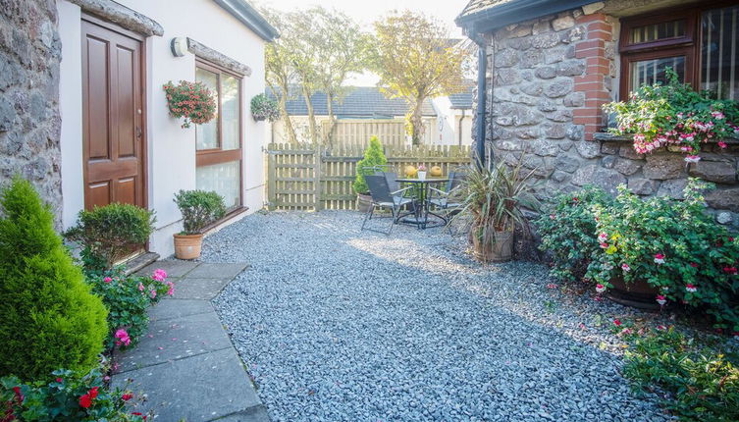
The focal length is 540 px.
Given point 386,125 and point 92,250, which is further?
point 386,125

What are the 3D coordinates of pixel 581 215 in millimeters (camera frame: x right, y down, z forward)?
(1701, 35, 4316)

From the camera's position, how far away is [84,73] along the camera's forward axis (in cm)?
424

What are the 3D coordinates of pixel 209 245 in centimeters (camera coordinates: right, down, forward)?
(-193, 42, 648)

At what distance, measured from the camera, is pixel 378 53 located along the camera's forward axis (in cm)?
1220

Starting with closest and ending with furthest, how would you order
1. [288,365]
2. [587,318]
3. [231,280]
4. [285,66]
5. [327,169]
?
[288,365], [587,318], [231,280], [327,169], [285,66]

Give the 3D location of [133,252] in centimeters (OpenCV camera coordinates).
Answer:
(-223, 40, 510)

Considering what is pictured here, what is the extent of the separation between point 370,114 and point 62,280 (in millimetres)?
16884

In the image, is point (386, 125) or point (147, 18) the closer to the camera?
point (147, 18)

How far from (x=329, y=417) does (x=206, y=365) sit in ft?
2.69

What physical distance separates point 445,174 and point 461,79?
9.54 feet

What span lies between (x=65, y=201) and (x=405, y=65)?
8323 millimetres

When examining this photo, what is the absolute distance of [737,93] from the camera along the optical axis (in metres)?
4.31

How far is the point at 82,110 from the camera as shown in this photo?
417 centimetres

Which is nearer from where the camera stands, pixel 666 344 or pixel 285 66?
pixel 666 344

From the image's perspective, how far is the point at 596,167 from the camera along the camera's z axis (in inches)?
196

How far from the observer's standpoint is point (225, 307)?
13.4 ft

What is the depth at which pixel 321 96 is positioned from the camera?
1931cm

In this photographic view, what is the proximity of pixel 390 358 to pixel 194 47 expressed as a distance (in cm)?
455

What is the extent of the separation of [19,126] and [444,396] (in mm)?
2637

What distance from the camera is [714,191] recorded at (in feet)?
13.4

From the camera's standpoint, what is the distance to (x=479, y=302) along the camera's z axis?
170 inches

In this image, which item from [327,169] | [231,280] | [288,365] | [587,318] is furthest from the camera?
[327,169]
